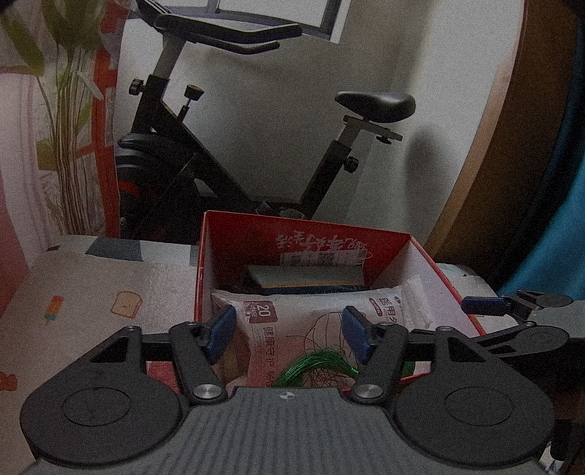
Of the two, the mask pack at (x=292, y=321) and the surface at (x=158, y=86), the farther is the surface at (x=158, y=86).
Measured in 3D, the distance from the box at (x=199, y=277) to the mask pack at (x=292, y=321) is 103 millimetres.
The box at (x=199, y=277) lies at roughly 221 millimetres from the camera.
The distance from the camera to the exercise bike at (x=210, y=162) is 761 millimetres.
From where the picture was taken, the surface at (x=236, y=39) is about 410 millimetres away.
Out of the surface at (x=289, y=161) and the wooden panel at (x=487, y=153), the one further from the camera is the surface at (x=289, y=161).
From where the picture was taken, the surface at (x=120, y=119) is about 803 millimetres away.
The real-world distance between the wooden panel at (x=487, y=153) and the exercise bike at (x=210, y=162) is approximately 753 millimetres.
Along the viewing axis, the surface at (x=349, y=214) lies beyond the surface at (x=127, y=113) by 457 millimetres.
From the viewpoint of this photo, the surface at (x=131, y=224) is 799 millimetres away.
